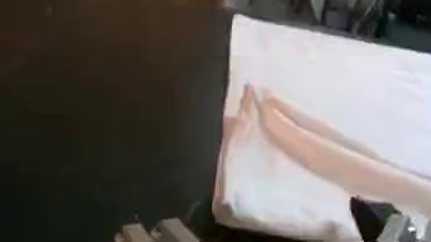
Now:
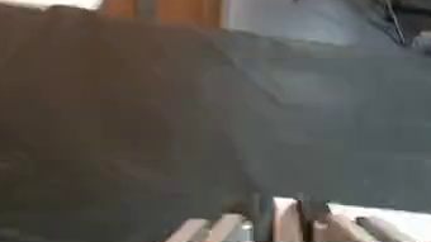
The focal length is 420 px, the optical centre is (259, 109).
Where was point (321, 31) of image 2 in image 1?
hidden
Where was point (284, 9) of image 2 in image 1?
hidden
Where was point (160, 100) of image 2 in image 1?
[177, 35]
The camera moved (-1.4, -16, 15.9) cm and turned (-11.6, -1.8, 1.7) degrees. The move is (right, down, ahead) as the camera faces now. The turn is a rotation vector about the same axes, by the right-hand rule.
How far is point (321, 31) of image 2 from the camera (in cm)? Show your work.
In image 1: hidden, so can't triangulate
Estimated depth ~ 200.1 cm
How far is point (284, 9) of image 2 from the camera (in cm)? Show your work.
In image 1: hidden, so can't triangulate
Estimated depth ~ 211.1 cm
